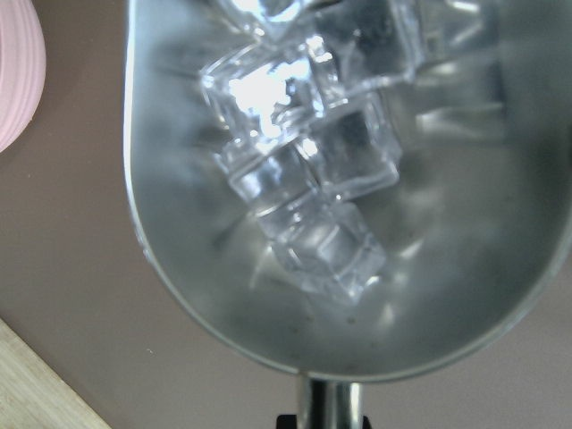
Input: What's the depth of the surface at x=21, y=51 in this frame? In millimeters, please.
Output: Around 268 mm.
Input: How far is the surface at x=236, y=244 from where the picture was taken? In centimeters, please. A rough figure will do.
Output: Around 17 cm.
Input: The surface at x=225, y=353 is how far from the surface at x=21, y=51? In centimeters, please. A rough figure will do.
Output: Around 28 cm.
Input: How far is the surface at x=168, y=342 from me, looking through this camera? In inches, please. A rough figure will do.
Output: Around 15 in.
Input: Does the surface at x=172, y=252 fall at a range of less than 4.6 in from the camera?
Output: No.
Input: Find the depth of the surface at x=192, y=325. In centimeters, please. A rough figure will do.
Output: Around 38 cm.
